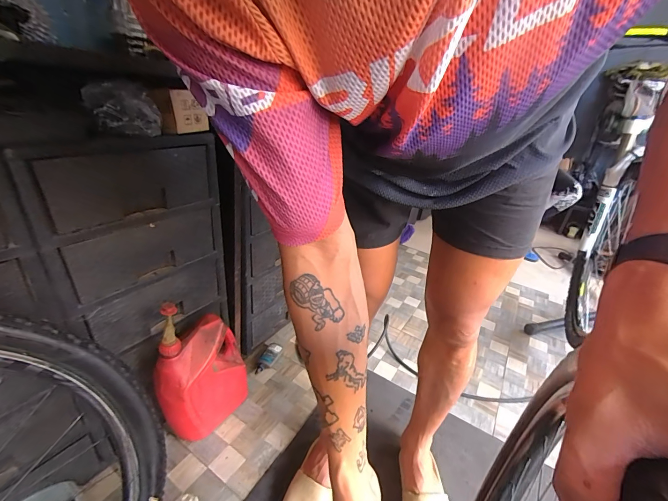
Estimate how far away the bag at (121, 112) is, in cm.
58.4
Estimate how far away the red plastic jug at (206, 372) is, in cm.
83.4
